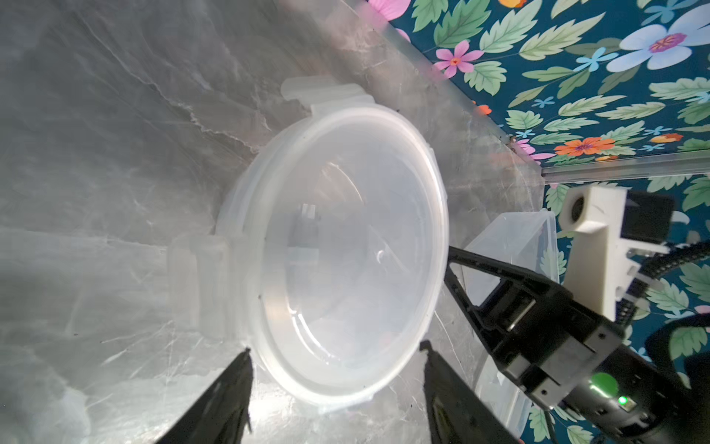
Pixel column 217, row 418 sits 6.7 centimetres from the camera.
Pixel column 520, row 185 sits 49.5 centimetres from the camera.
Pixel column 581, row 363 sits 14.6 centimetres from the camera.
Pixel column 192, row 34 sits 16.2 centimetres from the camera.
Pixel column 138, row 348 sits 15.1 centimetres from the camera.
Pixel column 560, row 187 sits 59.4 centimetres from the camera.
